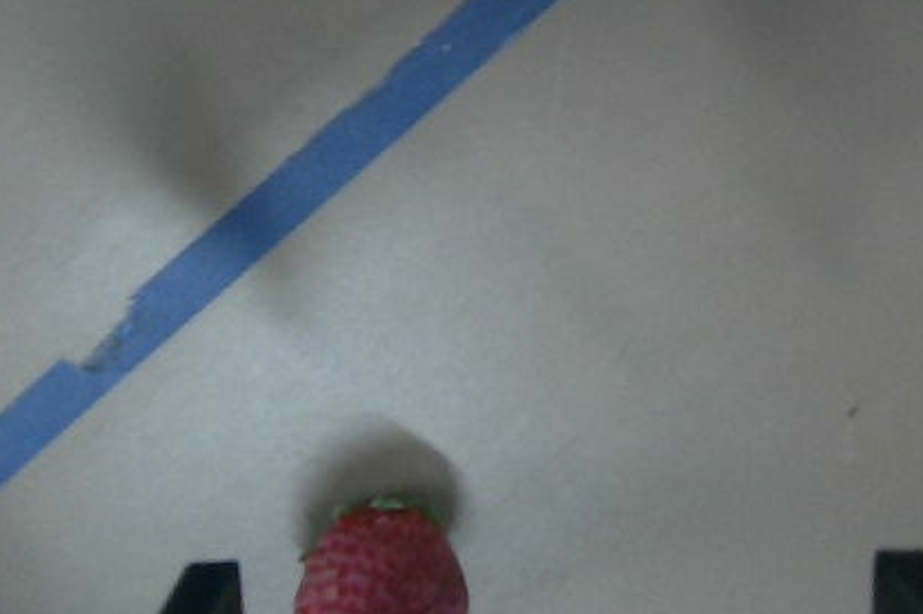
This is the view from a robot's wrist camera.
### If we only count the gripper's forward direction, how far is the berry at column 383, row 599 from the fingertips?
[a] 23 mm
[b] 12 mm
[b] 12 mm

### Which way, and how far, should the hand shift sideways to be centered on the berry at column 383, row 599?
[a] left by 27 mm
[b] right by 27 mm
[a] left by 27 mm

